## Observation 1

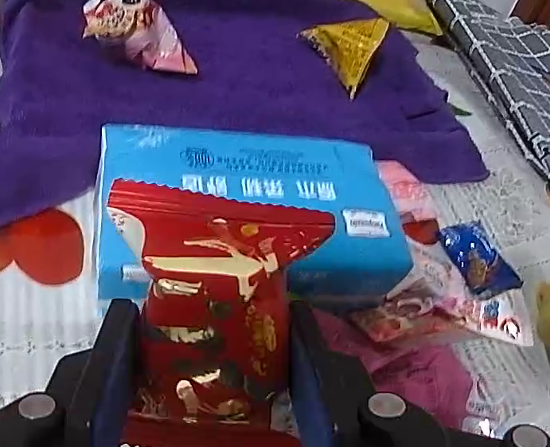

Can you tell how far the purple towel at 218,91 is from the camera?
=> Its depth is about 36.2 cm.
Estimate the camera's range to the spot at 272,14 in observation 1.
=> Depth: 44.2 cm.
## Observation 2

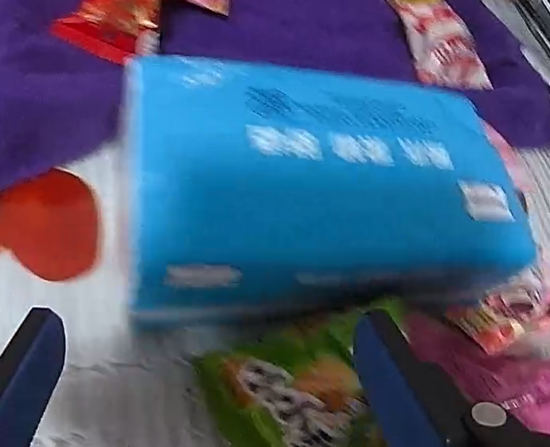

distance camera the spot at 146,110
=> The camera is 14.9 cm from the spot at 146,110.
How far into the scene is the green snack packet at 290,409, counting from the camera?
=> Maybe 14.7 cm.
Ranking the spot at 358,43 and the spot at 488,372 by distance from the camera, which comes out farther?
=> Farther: the spot at 358,43
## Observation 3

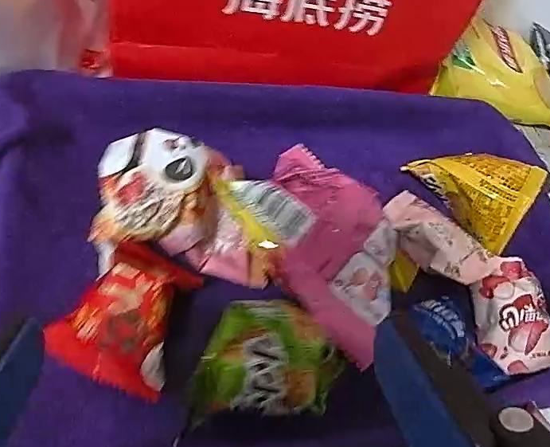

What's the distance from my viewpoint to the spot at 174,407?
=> Close to 20.0 cm.
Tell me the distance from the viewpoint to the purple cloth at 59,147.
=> Roughly 24.2 cm from the viewpoint.
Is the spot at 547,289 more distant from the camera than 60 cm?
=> No.
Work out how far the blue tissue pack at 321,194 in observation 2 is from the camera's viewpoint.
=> I'd say 15.2 cm.
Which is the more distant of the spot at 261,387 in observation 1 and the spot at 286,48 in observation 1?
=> Farther: the spot at 286,48 in observation 1
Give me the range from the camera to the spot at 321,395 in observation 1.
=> Depth: 8.3 cm.
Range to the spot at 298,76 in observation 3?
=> Its depth is about 29.9 cm.
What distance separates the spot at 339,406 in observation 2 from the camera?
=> I'd say 14.1 cm.
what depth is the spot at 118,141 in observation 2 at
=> 20.8 cm, roughly.
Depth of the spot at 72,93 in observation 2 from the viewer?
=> 17.3 cm from the camera.
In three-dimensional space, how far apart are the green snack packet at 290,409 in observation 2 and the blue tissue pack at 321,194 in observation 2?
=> approx 6.8 cm
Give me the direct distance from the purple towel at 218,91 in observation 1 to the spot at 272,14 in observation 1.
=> Estimated: 13.4 cm.
